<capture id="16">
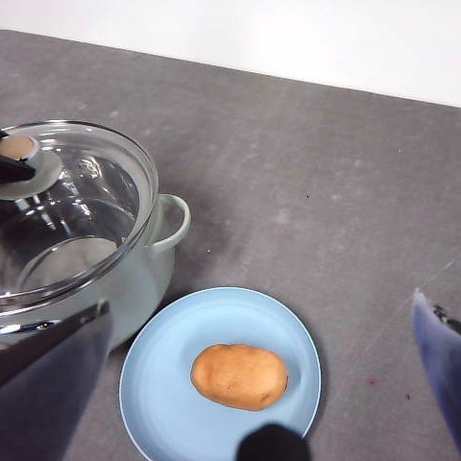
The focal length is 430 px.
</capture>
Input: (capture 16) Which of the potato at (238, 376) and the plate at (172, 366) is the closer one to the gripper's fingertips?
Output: potato
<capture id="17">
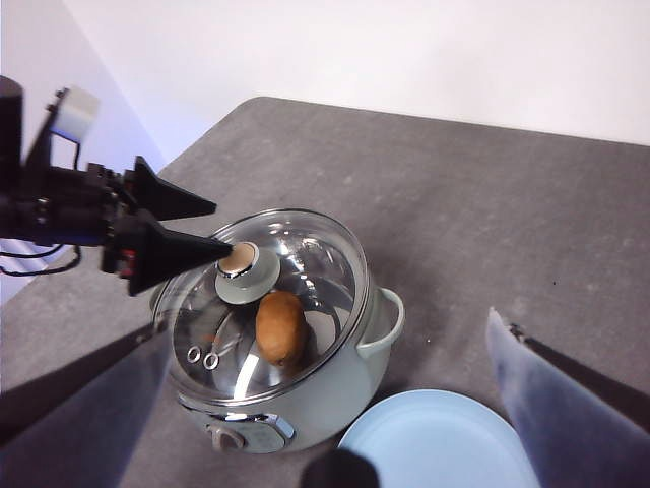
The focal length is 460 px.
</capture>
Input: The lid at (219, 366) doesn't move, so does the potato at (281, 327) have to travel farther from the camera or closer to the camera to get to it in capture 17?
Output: closer
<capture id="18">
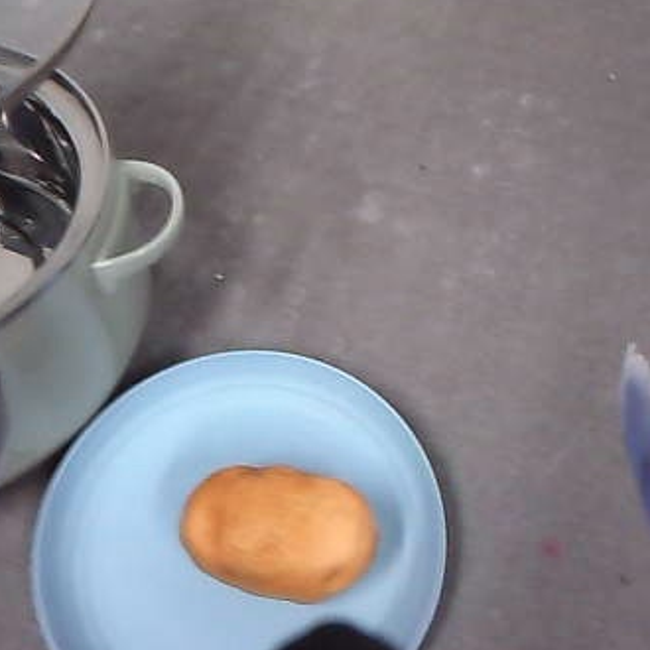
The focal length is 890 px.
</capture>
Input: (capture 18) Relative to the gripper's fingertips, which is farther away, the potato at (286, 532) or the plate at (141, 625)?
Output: plate
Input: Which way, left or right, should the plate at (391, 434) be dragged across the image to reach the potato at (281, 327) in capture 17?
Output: left
